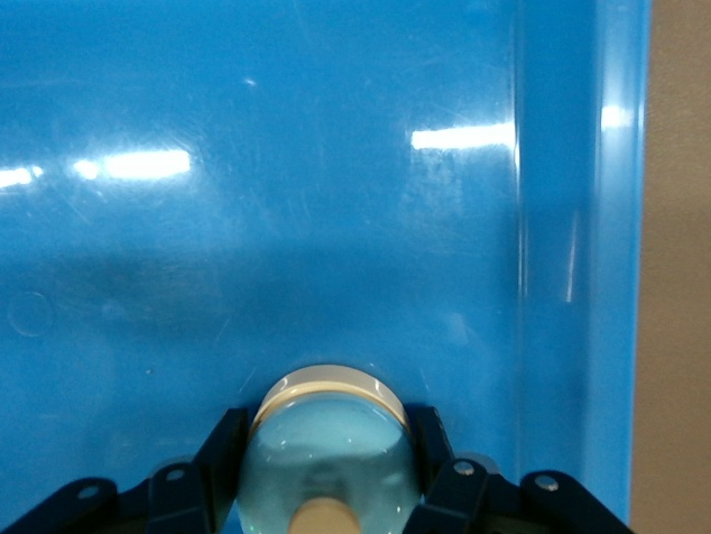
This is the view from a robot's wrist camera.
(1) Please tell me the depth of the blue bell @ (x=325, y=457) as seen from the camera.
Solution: 12.6 cm
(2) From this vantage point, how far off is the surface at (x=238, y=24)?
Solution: 13.8 cm
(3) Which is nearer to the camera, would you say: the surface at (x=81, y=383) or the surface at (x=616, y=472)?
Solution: the surface at (x=616, y=472)
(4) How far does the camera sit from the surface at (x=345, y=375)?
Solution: 14.8 cm
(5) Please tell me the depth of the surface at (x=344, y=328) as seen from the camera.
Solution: 15.1 cm
